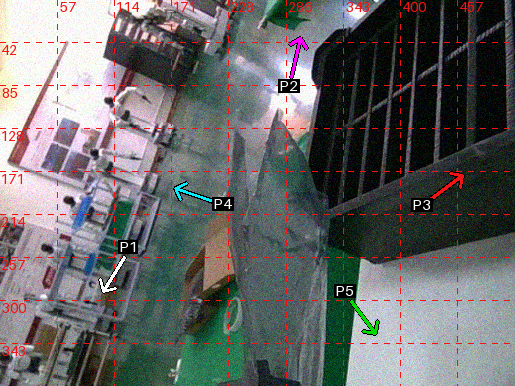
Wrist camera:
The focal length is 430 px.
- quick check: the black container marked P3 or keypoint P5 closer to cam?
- The black container marked P3 is closest.
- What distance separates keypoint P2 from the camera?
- The camera is 12.4 feet from keypoint P2.
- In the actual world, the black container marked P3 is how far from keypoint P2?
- ~11.9 feet
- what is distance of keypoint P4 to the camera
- 21.1 feet from the camera.
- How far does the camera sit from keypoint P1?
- I'd estimate 21.2 feet.
